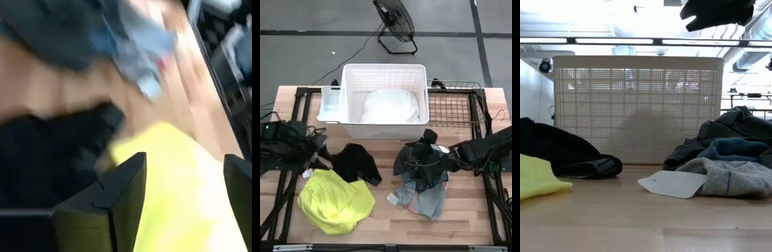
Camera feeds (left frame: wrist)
### Please compute the straight-line distance between the yellow cloth at x=172, y=203 and the spot at x=92, y=104.
17.5 cm

### I want to know how far the spot at x=10, y=62 is from the camera.
33.1 cm

### Identify whichever of the spot at x=184, y=66 and the yellow cloth at x=172, y=203 lies farther from the camera.
the spot at x=184, y=66

### What's the distance to the spot at x=230, y=192 from the camera position?
9.2 cm

### Tell me the distance between the camera and the spot at x=94, y=90.
35.3 cm

### What's the range from the camera to the spot at x=210, y=45?
81.6 cm

### camera to the spot at x=169, y=88 distance pls
42.2 cm

